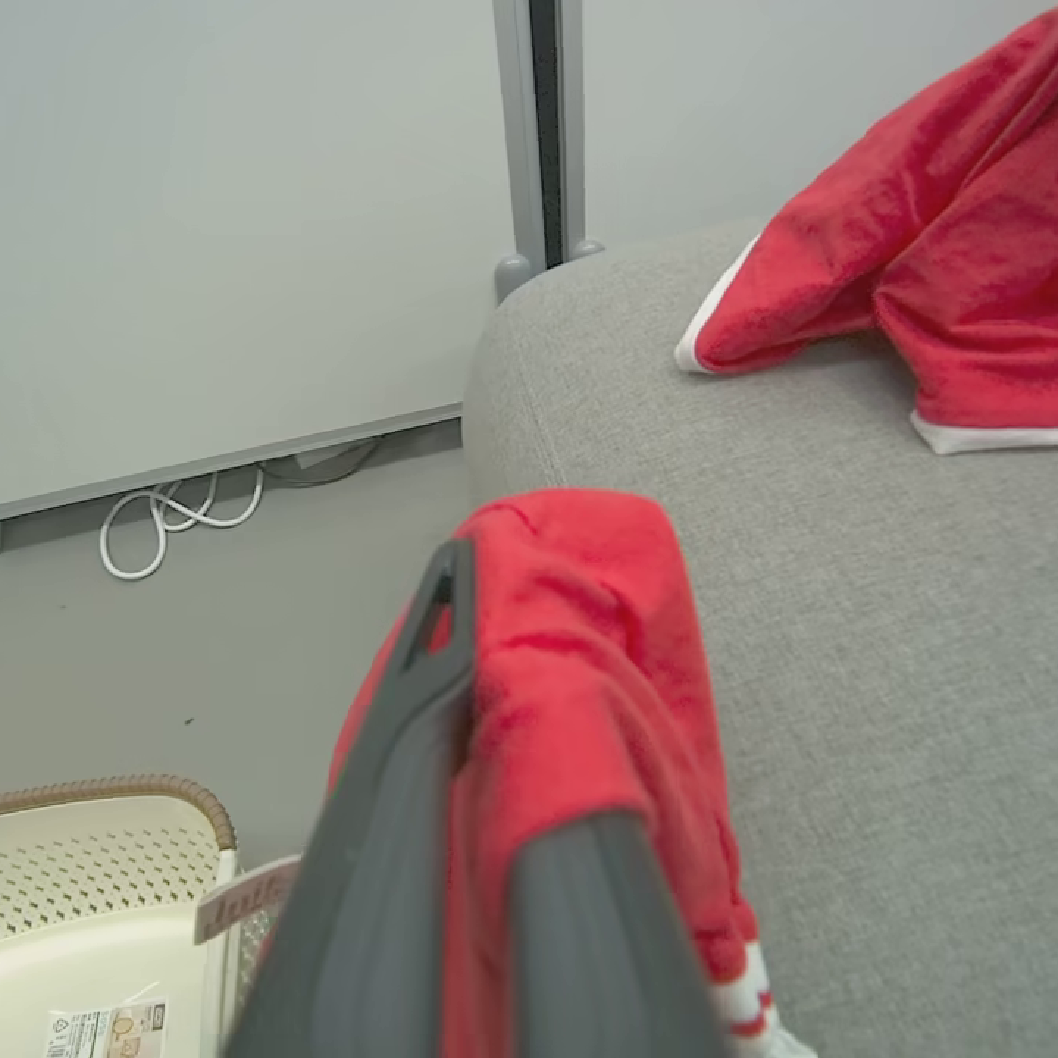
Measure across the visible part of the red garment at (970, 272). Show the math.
True span ≈ 12.5 cm
Edge pixels: (970, 62), (970, 426)
Apparent span = 426 - 62 = 364 px
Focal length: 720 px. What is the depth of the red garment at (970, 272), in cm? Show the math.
Distance from the camera = focal length * true span / apparent span = 720 * 12.5 / 364 = 24.7 cm
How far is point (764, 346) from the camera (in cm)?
30.9
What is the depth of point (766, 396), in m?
0.308
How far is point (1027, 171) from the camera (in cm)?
22.6
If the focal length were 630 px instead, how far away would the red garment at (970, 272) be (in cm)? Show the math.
Distance from the camera = focal length * true span / apparent span = 630 * 12.5 / 364 = 21.6 cm
